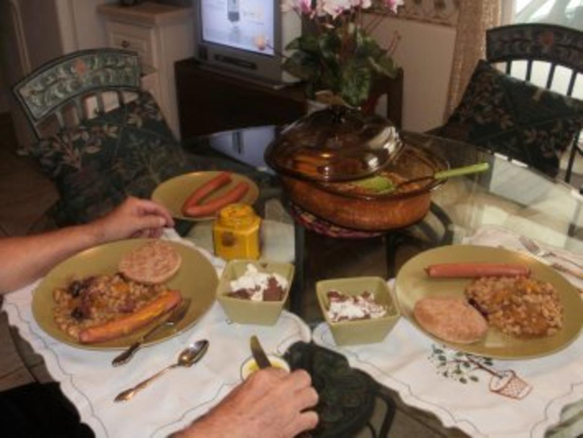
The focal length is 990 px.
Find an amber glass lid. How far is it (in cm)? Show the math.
Position in the image: (334, 146)
Opposite edges: (265, 153), (397, 138)
Size in the image = √((397 − 265)² + (153 − 138)²) = 133 px
Real size ≈ 25.0 cm
Depth = focal length × real size / size in the image = 990 × 25.0 / 133 = 186.1 cm
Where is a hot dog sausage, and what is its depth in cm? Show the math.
Position in the image: (476, 270)
Opposite edges: (425, 270), (530, 270)
Size in the image = 530 − 425 = 105 px
Real size ≈ 17.7 cm
Depth = focal length × real size / size in the image = 990 × 17.7 / 105 = 166.9 cm
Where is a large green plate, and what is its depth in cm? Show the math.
Position in the image: (105, 263)
Opposite edges: (34, 296), (217, 282)
Size in the image = √((217 − 34)² + (296 − 282)²) = 184 px
Real size ≈ 31.7 cm
Depth = focal length × real size / size in the image = 990 × 31.7 / 184 = 170.6 cm
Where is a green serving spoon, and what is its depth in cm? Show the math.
Position in the image: (391, 187)
Opposite edges: (355, 184), (488, 167)
Size in the image = √((488 − 355)² + (184 − 167)²) = 134 px
Real size ≈ 24.1 cm
Depth = focal length × real size / size in the image = 990 × 24.1 / 134 = 178.1 cm
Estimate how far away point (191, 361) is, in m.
1.550
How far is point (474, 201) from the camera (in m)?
2.070
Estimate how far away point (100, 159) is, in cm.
224.0
